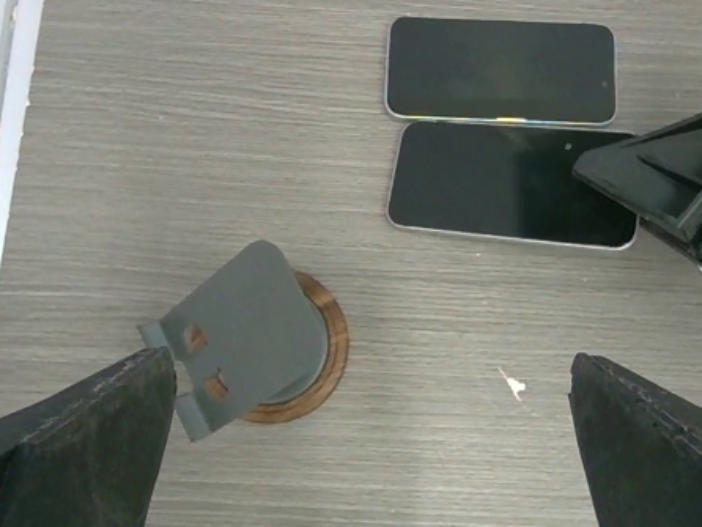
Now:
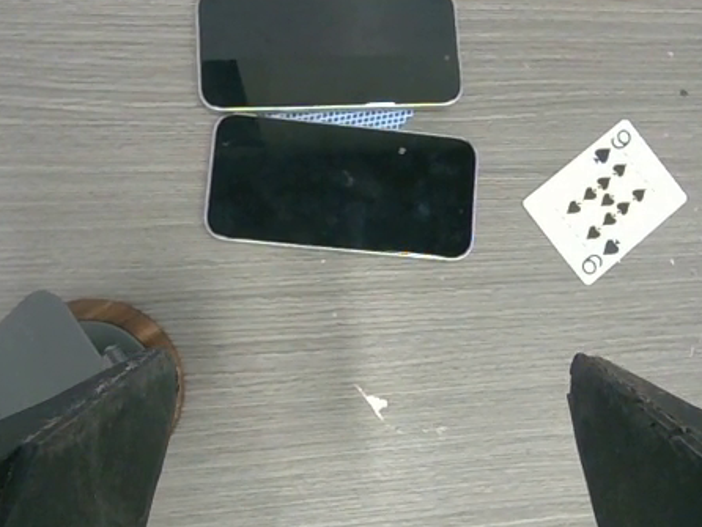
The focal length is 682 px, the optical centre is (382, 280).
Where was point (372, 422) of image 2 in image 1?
[510, 402]
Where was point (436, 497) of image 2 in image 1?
[564, 480]
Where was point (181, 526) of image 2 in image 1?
[334, 472]
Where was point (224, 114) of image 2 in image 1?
[406, 120]
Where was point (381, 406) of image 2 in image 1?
[520, 389]
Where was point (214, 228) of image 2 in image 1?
[392, 215]
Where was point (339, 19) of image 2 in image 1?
[509, 46]
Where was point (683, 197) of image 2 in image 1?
out of view
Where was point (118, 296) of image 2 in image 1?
[301, 267]
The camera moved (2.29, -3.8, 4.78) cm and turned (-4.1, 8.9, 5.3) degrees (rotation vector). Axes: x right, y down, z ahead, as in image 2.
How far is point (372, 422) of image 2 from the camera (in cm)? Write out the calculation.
Same point in image 1: (510, 402)
Lens distortion: small
Without the rotation = (510, 402) rotated by (4.1, -8.9, -5.3) degrees = (410, 343)
Disparity in y = 343 - 422 = -79 px
Pixels from centre = 343 - 280 = 63 px
Depth = (focal length * move down - pixels from centre * move ahead) / disparity = (682 * (-3.8) - 63 * 4.78) / (-79) = (-2591.6 - 301.14) / (-79) = -2892.74 / (-79) = 36.6 cm
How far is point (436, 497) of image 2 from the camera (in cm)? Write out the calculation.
Same point in image 1: (564, 480)
Lens distortion: small
Without the rotation = (564, 480) rotated by (4.1, -8.9, -5.3) degrees = (467, 411)
Disparity in y = 411 - 497 = -86 px
Pixels from centre = 411 - 280 = 131 px
Depth = (focal length * move down - pixels from centre * move ahead) / disparity = (682 * (-3.8) - 131 * 4.78) / (-86) = (-2591.6 - 626.18) / (-86) = -3217.78 / (-86) = 37.4 cm
